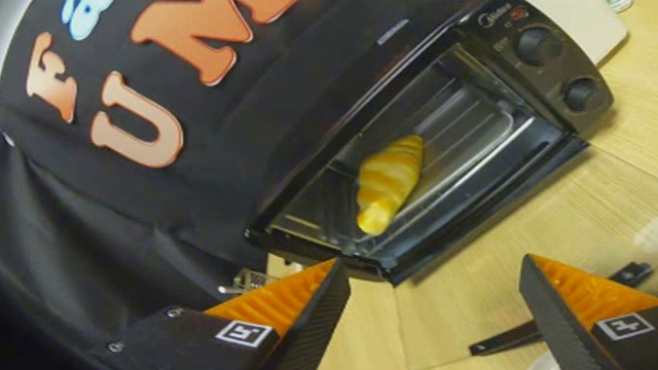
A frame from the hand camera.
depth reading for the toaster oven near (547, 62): 19.1 cm
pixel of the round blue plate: no round blue plate in view
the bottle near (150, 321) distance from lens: not found
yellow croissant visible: yes
